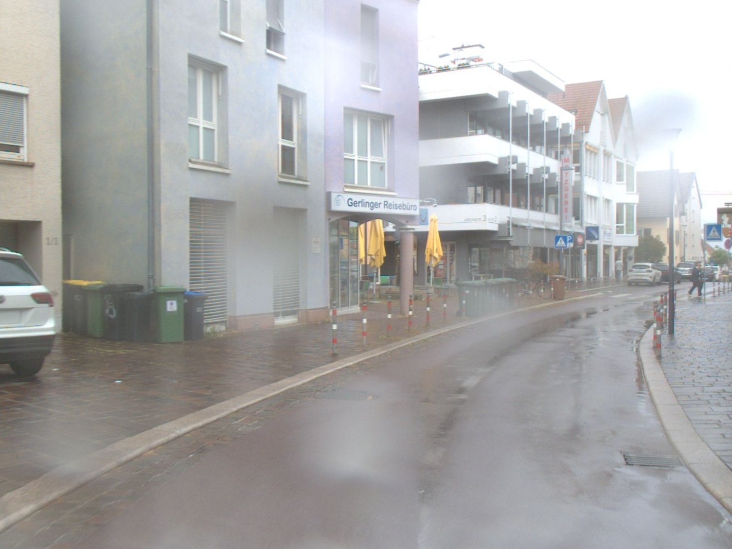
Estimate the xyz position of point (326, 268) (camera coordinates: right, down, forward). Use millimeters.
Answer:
(-1069, -155, 21067)

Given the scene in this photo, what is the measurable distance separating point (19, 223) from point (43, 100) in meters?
2.52

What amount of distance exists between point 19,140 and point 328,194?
8.32m

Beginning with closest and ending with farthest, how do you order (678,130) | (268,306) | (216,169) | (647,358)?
(647,358), (216,169), (268,306), (678,130)

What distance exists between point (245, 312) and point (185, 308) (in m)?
2.91

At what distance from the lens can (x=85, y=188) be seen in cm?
1724

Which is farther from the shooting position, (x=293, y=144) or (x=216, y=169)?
(x=293, y=144)

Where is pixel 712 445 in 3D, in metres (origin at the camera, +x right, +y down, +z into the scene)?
(3.15, 1.48, 7.17)

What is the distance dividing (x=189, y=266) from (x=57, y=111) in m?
4.09

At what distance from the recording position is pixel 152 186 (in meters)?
15.6

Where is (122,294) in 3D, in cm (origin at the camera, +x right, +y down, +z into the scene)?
(-479, 38, 1538)

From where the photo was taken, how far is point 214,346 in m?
14.2

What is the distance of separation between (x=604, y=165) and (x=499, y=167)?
25.6 metres

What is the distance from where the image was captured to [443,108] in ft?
149

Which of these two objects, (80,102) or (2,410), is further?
(80,102)

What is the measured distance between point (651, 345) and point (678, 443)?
9.93 meters

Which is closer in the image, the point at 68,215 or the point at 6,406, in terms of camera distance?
the point at 6,406

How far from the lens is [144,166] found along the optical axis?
1591cm

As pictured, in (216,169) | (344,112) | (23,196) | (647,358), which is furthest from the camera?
(344,112)

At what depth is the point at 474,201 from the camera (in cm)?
4283

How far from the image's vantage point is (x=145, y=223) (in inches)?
628

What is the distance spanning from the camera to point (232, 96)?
57.3 ft

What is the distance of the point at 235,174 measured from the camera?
57.5ft
